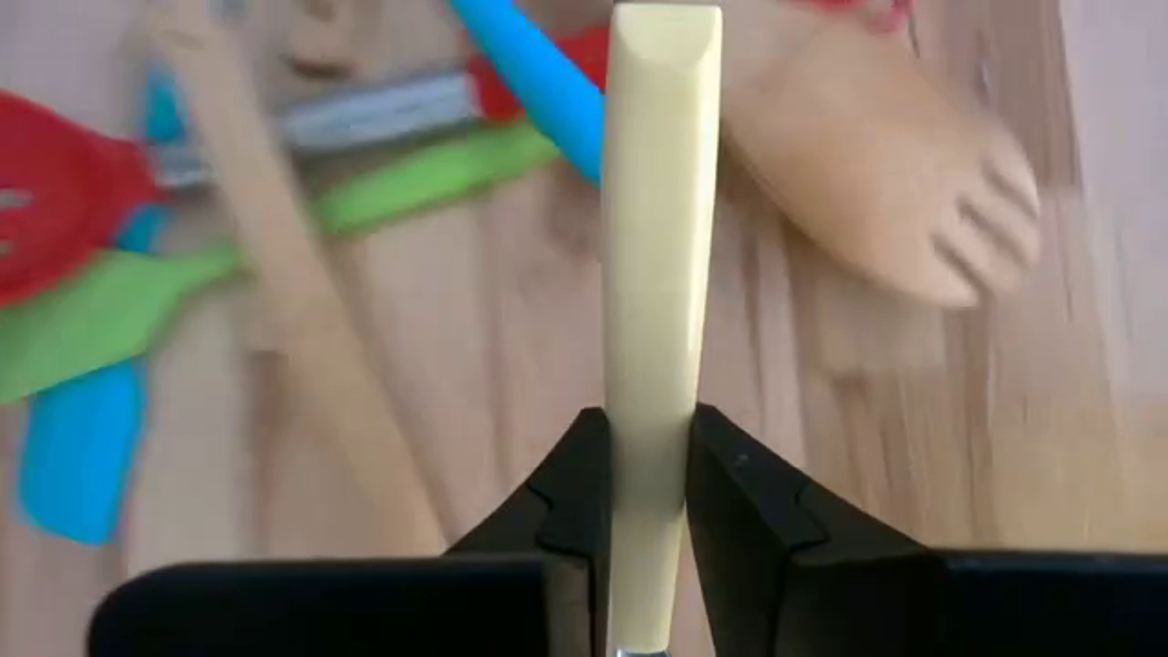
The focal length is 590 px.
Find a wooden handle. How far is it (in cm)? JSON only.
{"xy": [667, 35], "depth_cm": 7.6}
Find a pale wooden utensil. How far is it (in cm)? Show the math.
Location: (889, 166)
Edge pixels: (807, 231), (927, 73)
Apparent size = sqrt((927 - 807)^2 + (231 - 73)^2) = 198 px
Physical size ≈ 5.6 cm
Depth = focal length * physical size / apparent size = 590 * 5.6 / 198 = 16.7 cm
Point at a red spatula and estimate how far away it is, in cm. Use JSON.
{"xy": [75, 174], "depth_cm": 18.4}
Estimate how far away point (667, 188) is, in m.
0.080
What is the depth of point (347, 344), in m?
0.184
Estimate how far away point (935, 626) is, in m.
0.037
